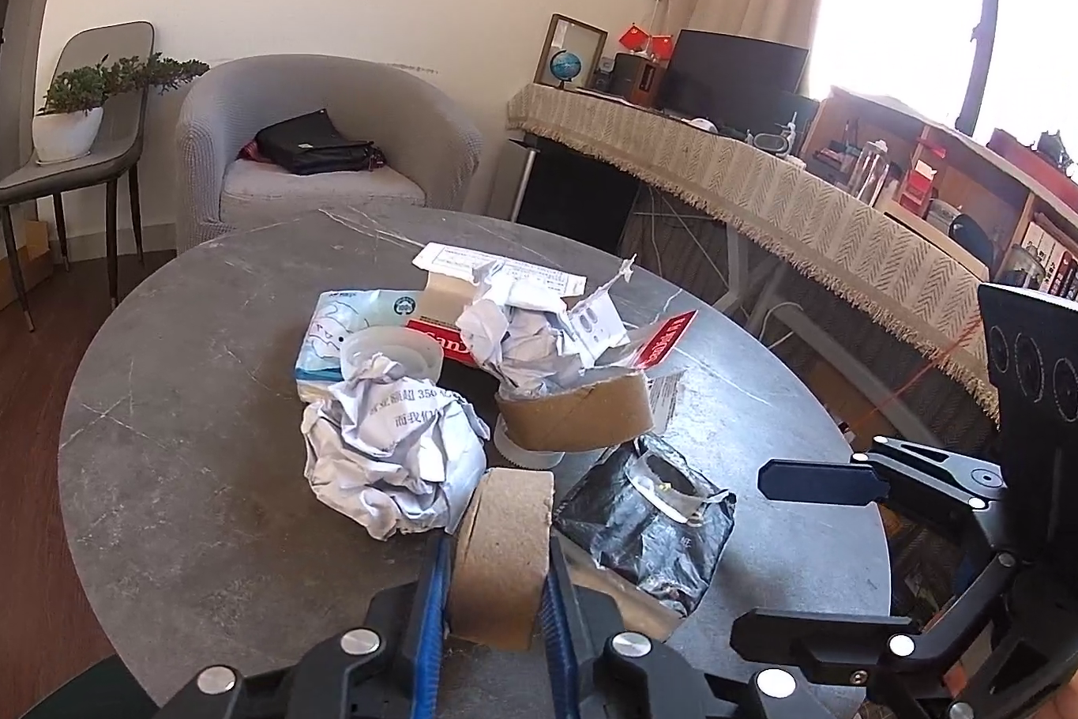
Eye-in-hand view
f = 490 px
In the real world, how wide is the cardboard tape roll located at (503,533)?
0.021 metres
How far from the camera would you say the cardboard tape roll located at (503,533) is?
A) 0.049 metres
B) 0.074 metres
C) 0.167 metres
D) 0.111 metres
D
How far is the black tissue packet from where the picture was taken?
A) 0.304 metres
B) 0.601 metres
C) 0.154 metres
D) 0.078 metres
C
What is the direct line distance between the cardboard tape roll located at (503,533) and the black tissue packet located at (652,519)?
A) 0.067 metres
B) 0.209 metres
C) 0.118 metres
A
